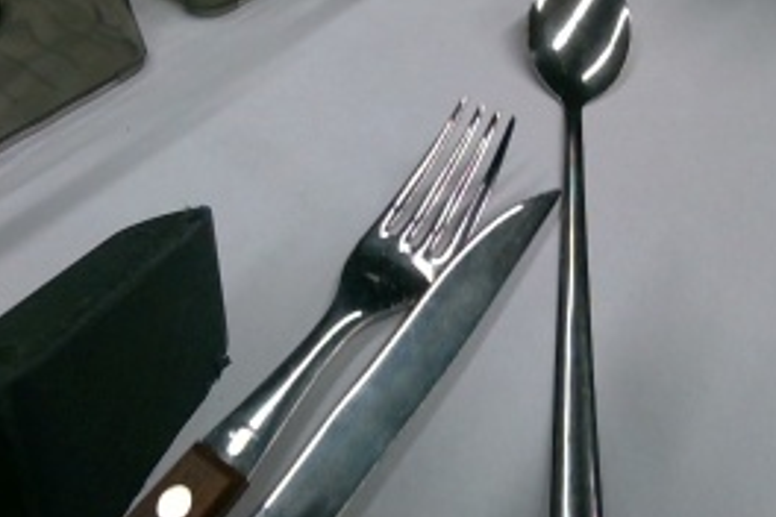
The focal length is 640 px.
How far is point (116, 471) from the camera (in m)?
0.07
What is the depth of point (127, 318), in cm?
6.6
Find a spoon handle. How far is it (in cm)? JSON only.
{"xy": [577, 480], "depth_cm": 13.1}
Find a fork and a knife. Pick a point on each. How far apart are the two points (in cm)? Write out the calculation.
Fork: at (418, 236), depth ≈ 16.8 cm
Knife: at (365, 421), depth ≈ 13.3 cm
Offset in the image plane ≈ 3.7 cm
Depth offset = 16.8 - 13.3 = 3.5 cm
Total distance = sqrt(offset in the image plane^2 + depth offset^2) = sqrt(3.7^2 + 3.5^2) = 5.1 cm
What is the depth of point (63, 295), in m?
0.06
